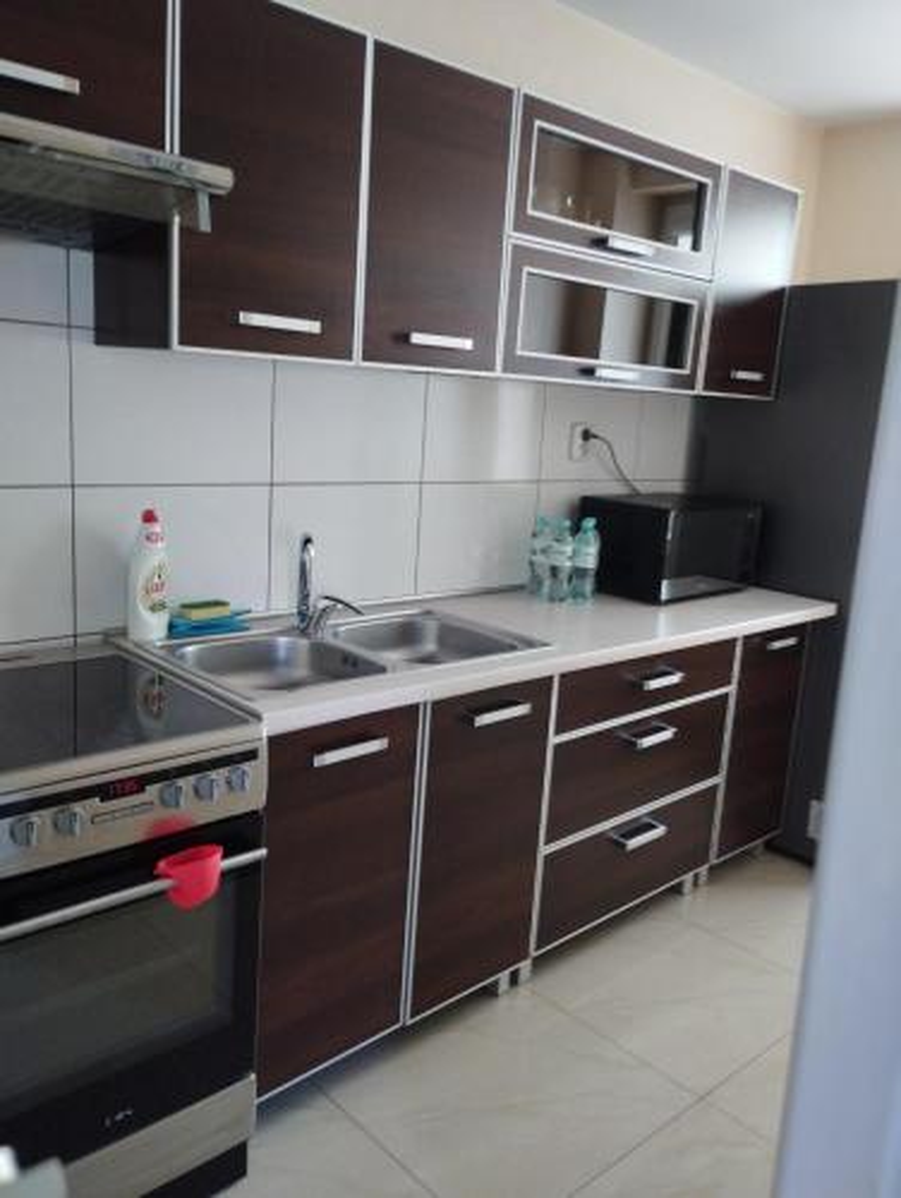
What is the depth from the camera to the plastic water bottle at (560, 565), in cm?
266.4
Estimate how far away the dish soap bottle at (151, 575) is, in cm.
190.0
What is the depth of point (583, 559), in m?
2.686
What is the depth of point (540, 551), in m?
2.699
